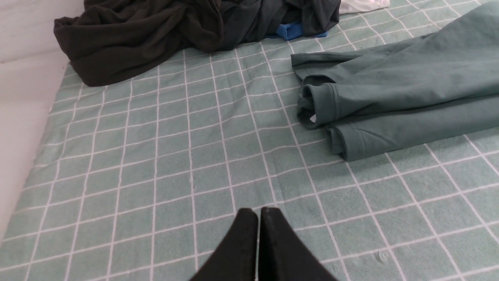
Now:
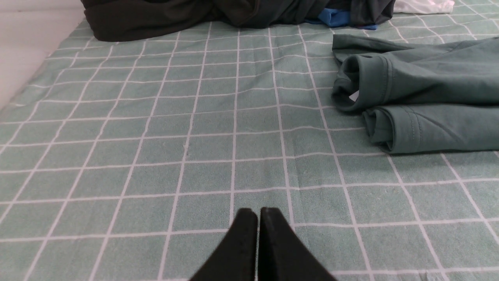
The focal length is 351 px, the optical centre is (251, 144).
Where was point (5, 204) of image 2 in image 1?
[66, 255]
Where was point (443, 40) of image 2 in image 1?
[383, 40]
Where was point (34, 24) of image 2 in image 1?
[22, 75]
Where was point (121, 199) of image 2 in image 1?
[153, 235]
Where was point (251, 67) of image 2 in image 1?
[228, 93]
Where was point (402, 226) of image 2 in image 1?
[359, 218]
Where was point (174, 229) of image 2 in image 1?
[199, 252]
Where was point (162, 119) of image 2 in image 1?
[166, 158]
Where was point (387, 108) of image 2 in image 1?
[338, 127]
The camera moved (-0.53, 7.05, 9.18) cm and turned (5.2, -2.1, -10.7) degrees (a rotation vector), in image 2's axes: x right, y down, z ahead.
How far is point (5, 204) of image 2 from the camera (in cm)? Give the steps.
Same point in image 1: (66, 255)
Lens distortion: small
With the camera's turn undone = (66, 255) rotated by (-5.2, 2.1, 10.7) degrees = (57, 252)
Disparity in x = 57 − 5 = 52 px
Pixels from centre = 57 − 251 = -194 px
Depth = (focal length × move right − pixels from centre × move ahead) / disparity = (351 × (-0.53) − (-194) × 9.18) / 52 = (-186.03 − (-1780.92)) / 52 = 1594.89 / 52 = 30.7 cm
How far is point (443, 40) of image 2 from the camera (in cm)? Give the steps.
Same point in image 1: (383, 40)
Lens distortion: small
With the camera's turn undone = (383, 40) rotated by (-5.2, 2.1, 10.7) degrees = (409, 99)
Disparity in y = 99 − 40 = 59 px
Pixels from centre = 99 − 144 = -45 px
Depth = (focal length × move down − pixels from centre × move ahead) / disparity = (351 × 7.05 − (-45) × 9.18) / 59 = (2474.55 − (-413.1)) / 59 = 2887.65 / 59 = 48.9 cm
